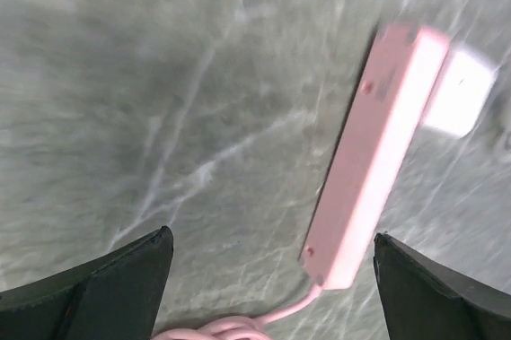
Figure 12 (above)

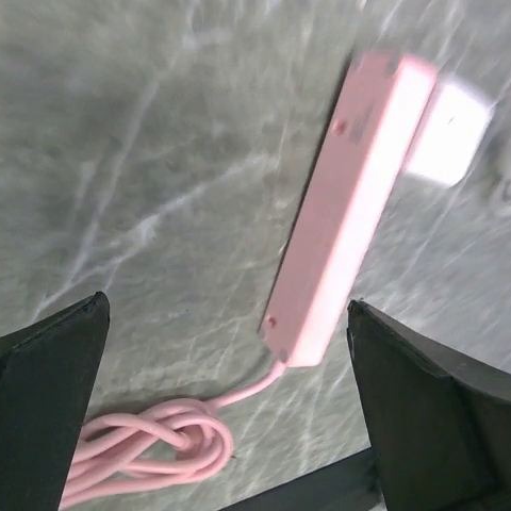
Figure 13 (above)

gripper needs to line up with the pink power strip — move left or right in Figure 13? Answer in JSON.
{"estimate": "right"}
